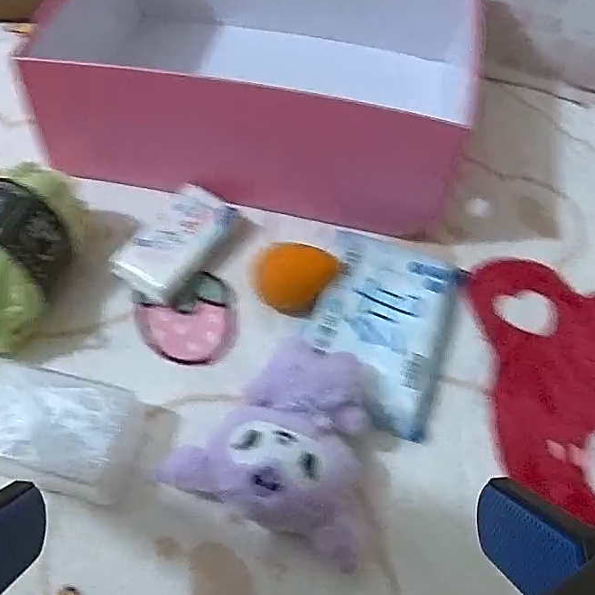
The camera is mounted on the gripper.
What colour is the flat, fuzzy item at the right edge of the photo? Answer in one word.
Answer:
Red
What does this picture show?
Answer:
A blurry view from a gripper shows an open box, a plush toy, some soft packs, a small rounded object and a few other items on a pale patterned surface.
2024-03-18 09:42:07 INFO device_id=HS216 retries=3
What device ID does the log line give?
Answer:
HS216
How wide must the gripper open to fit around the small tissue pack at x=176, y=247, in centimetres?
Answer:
It's about 4.6 centimeters across.
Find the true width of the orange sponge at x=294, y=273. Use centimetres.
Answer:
Probably around 4.6 centimeters.
